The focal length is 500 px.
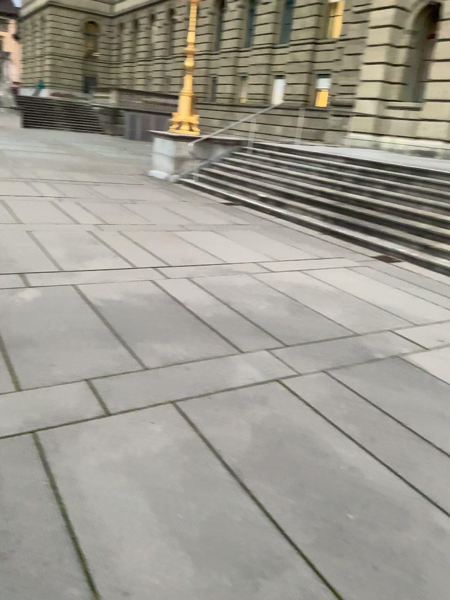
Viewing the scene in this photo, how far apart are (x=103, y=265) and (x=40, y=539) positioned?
3.43m

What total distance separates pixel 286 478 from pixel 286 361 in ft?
4.08

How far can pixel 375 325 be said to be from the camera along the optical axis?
14.0 ft

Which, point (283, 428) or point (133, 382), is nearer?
point (283, 428)

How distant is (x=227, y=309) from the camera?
4262 mm

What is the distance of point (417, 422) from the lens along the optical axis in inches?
113

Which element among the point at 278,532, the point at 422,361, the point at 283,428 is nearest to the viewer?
the point at 278,532

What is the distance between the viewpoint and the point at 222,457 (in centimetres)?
236

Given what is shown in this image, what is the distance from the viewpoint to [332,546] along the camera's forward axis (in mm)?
1926

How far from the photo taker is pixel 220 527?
1.95 m

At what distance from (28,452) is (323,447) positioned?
1418 millimetres

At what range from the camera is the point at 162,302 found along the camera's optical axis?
4.25m

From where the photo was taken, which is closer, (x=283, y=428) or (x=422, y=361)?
(x=283, y=428)

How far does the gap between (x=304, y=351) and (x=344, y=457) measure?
1.22m

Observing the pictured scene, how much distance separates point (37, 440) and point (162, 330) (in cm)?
149

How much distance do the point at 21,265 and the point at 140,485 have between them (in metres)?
3.16

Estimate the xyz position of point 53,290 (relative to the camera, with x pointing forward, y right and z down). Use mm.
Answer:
(4195, -1436, -23)

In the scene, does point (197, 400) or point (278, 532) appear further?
point (197, 400)

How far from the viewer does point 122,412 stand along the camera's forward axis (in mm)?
2627

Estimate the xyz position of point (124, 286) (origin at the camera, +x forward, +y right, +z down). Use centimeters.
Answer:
(451, -91, -7)

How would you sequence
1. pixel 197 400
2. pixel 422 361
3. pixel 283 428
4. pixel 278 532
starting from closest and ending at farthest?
1. pixel 278 532
2. pixel 283 428
3. pixel 197 400
4. pixel 422 361

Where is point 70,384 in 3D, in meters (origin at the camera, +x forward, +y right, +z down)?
(2.84, -0.88, 0.52)

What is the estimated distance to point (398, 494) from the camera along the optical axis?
7.40ft
